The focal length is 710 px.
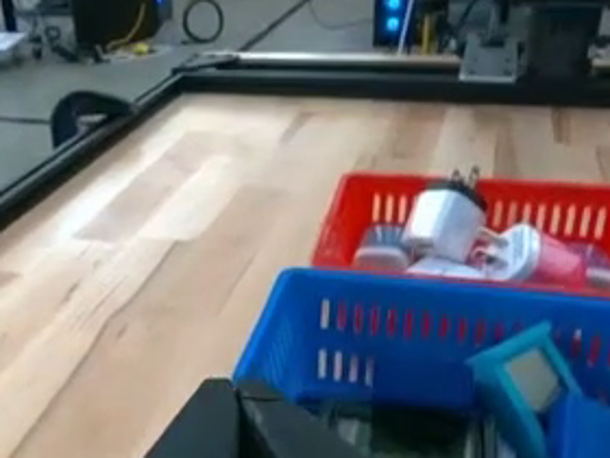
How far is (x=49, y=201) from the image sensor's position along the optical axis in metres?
0.516

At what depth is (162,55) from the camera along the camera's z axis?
156.75 inches

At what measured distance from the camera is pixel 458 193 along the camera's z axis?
15.07 inches

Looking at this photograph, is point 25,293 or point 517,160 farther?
point 517,160

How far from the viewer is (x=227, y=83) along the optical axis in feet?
2.497

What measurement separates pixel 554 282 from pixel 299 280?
0.123m

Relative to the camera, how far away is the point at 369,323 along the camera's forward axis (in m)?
0.313

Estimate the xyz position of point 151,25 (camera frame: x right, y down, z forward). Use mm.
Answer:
(-899, -1188, 4113)

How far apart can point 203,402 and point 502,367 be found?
20.3cm

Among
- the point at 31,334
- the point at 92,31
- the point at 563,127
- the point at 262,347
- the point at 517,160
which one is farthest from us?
the point at 92,31

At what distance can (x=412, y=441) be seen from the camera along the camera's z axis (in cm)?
26.5

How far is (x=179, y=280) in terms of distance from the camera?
416 millimetres

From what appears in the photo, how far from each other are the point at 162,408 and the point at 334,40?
12.105 ft

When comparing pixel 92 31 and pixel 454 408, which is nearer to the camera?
pixel 454 408

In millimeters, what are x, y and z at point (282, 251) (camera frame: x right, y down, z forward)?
(-16, 15, 448)

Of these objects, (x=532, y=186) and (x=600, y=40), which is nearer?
(x=532, y=186)

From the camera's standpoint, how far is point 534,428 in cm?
26.7

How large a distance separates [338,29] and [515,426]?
3961mm

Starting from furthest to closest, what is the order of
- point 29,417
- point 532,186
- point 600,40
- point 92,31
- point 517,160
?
point 92,31 → point 600,40 → point 517,160 → point 532,186 → point 29,417

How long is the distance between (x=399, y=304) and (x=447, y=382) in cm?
3.7

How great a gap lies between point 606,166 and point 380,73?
0.263 m

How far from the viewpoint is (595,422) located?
263 mm

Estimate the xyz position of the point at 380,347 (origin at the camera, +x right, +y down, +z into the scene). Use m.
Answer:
(0.031, 0.052, 0.316)
